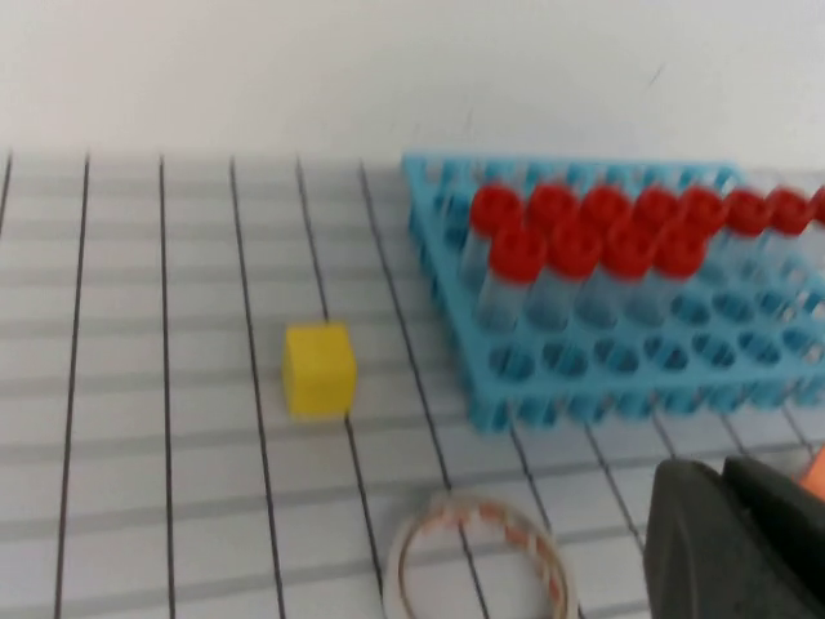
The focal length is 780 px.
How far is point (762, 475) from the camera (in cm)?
10.5
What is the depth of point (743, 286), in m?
0.52
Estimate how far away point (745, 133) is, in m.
0.69
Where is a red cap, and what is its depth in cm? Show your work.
Position in the image: (496, 205)
Opposite edges: (471, 207), (520, 216)
Span in the image = √((520 − 471)² + (216 − 207)²) = 50 px
True span ≈ 2.9 cm
Distance = focal length × true span / span in the image = 780 × 2.9 / 50 = 45.2 cm
